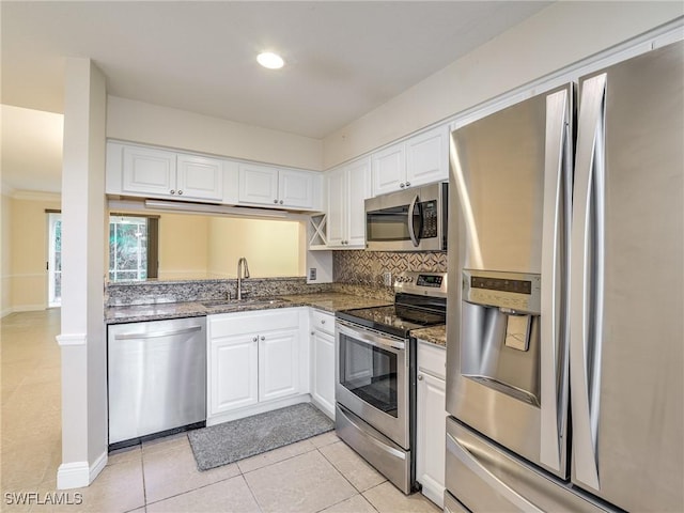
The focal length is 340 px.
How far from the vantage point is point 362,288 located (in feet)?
11.3

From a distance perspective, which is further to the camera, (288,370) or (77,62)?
(288,370)

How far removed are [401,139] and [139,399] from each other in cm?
263

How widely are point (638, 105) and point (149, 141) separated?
9.55 ft

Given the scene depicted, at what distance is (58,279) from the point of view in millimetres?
7875

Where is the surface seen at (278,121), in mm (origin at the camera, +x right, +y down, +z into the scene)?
(-559, -1189, 3018)

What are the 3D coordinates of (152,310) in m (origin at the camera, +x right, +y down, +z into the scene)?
(-1.45, 0.41, 2.63)

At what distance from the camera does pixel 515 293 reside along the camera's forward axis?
1146 mm

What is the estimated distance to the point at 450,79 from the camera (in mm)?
2123

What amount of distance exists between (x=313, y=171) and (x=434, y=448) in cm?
262

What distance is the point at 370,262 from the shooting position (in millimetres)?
3375

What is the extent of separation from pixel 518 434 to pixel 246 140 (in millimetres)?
2923

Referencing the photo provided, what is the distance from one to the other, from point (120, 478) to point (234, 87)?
2.61 m

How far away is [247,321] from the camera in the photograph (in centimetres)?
277

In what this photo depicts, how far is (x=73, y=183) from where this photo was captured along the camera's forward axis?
2.01m

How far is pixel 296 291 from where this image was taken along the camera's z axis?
12.1ft

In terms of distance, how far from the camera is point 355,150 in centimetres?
299

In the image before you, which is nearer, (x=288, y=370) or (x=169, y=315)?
(x=169, y=315)

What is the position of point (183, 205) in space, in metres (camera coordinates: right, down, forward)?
(-1.37, -0.44, 2.97)

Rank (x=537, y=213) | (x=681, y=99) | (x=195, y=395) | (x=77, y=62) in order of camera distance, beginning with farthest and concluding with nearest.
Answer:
(x=195, y=395), (x=77, y=62), (x=537, y=213), (x=681, y=99)

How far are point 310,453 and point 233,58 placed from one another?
2.58 m

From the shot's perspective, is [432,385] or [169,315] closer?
[432,385]

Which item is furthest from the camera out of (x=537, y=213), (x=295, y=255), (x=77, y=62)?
(x=295, y=255)
